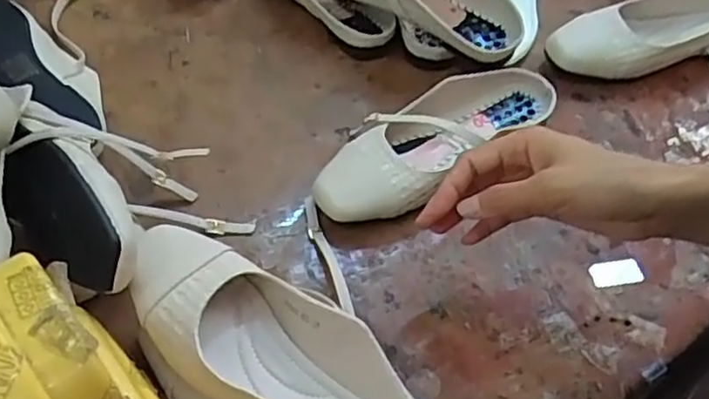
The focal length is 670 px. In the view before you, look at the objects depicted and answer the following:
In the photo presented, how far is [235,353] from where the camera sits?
16.52 inches

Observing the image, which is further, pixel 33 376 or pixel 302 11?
pixel 302 11

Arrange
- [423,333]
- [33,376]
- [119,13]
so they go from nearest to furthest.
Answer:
[33,376] → [423,333] → [119,13]

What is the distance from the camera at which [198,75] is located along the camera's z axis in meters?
0.619

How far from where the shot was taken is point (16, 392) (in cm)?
25.3

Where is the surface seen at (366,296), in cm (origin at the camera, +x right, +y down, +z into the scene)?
(0.9, 7.3, 49.9)

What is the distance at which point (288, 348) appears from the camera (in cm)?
43.4

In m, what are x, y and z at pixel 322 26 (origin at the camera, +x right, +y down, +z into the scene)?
(-0.032, -0.170, 0.666)

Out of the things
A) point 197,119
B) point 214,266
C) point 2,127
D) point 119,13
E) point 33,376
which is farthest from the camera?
point 119,13

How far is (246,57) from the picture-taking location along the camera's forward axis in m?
0.637

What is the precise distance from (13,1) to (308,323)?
450 mm

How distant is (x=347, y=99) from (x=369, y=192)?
141mm

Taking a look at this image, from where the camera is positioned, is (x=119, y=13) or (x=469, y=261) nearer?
(x=469, y=261)

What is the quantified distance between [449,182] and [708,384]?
0.253 m

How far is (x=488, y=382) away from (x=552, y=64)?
31.7 centimetres

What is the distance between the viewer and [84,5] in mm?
672

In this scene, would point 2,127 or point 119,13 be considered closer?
point 2,127

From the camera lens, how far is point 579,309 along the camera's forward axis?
50.5 cm

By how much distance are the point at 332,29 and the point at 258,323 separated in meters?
0.336

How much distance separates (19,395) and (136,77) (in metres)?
0.419

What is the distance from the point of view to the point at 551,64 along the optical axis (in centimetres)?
63.7

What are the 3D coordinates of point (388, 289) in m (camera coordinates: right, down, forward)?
(0.025, 0.068, 0.504)

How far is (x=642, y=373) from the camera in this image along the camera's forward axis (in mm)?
476
